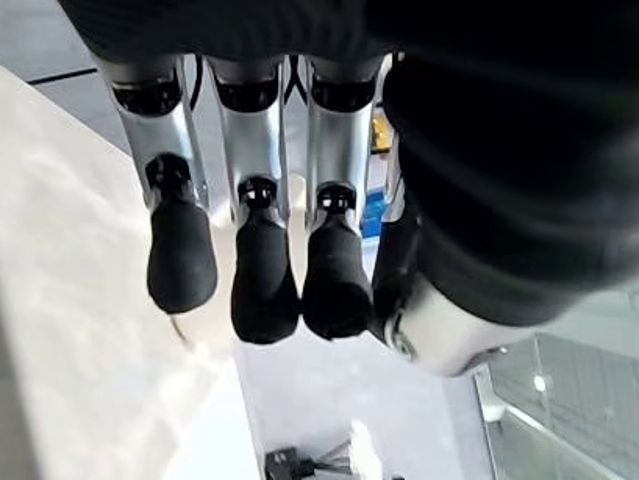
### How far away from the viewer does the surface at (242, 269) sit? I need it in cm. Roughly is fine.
About 13 cm

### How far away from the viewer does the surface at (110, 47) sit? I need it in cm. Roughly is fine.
About 9 cm

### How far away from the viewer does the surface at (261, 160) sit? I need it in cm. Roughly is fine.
About 14 cm

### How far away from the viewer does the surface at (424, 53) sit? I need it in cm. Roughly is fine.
About 6 cm

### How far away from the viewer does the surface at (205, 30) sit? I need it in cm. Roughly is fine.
About 8 cm

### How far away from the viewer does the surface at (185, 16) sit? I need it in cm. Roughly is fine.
About 8 cm

